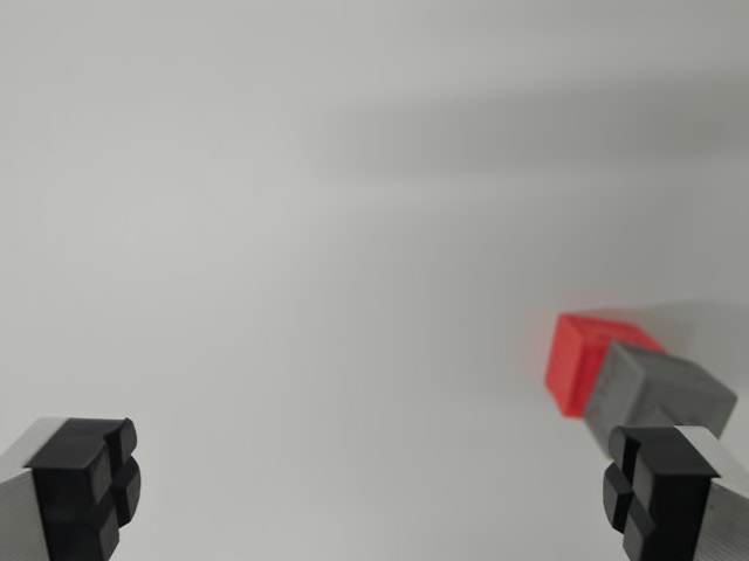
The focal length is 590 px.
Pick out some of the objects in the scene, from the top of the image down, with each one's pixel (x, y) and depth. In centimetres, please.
- red cube: [579, 346]; 37.1 cm
- gray cube: [634, 386]; 32.3 cm

